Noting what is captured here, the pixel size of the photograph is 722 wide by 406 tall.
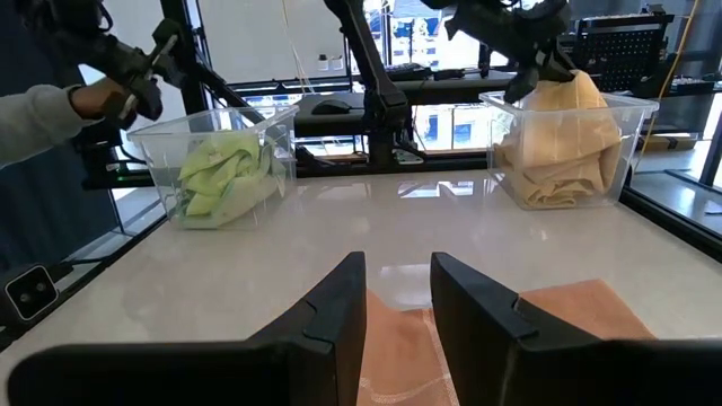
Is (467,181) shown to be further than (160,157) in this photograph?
Yes

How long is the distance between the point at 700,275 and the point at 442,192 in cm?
35.4

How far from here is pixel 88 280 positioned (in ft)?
1.41

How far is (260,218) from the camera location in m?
0.55

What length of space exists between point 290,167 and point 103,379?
0.61 m

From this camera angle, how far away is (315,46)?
10.592 ft

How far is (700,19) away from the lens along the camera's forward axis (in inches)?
119.38

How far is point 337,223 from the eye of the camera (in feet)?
1.79

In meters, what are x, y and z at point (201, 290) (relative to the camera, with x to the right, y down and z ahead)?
(-0.183, 0.094, 0.402)

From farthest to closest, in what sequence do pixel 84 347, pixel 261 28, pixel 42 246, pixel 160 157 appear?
pixel 261 28 > pixel 42 246 > pixel 160 157 > pixel 84 347

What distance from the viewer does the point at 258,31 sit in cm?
319.6

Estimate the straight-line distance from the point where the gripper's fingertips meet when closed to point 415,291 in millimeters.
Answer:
282

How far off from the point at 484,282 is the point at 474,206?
1.685 ft

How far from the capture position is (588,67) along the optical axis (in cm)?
222.1

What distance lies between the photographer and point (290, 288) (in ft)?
1.31

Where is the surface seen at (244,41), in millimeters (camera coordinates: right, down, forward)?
(-1098, -1462, 3245)

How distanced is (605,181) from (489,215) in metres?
0.17

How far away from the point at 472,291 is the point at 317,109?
3.873ft

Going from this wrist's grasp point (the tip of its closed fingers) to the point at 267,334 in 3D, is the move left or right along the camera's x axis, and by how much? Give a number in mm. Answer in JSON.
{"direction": "left", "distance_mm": 27}

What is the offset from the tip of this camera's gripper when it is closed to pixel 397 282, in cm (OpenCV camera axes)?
(2.2, 6.5, 28.7)

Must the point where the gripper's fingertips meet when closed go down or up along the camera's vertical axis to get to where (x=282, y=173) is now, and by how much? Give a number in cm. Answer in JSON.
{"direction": "up", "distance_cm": 7.1}

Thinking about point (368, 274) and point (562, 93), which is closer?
point (368, 274)

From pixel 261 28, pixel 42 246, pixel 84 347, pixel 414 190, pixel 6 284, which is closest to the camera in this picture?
pixel 84 347

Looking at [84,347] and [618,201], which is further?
[618,201]

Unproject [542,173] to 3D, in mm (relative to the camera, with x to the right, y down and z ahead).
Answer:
(255, -47, 534)

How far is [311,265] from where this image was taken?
1.439ft

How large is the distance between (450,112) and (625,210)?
2.259 feet
